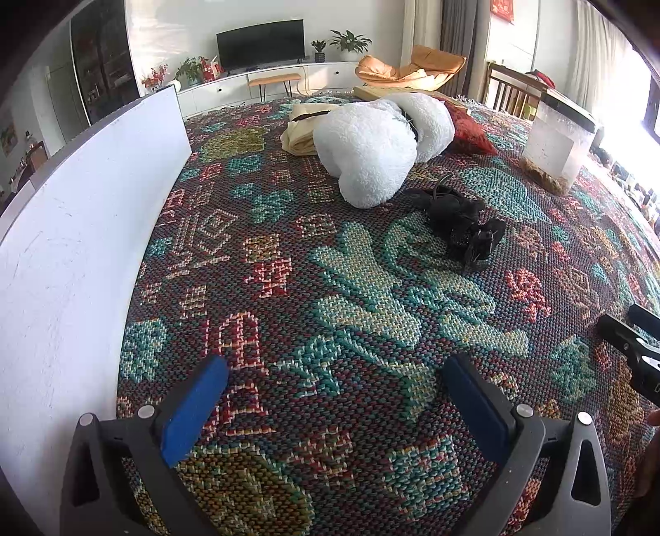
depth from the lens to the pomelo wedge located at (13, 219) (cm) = not visible
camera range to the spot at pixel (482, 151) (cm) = 22.9
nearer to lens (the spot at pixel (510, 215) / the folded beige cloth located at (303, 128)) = spot at pixel (510, 215)
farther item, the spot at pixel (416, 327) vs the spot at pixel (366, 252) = spot at pixel (366, 252)
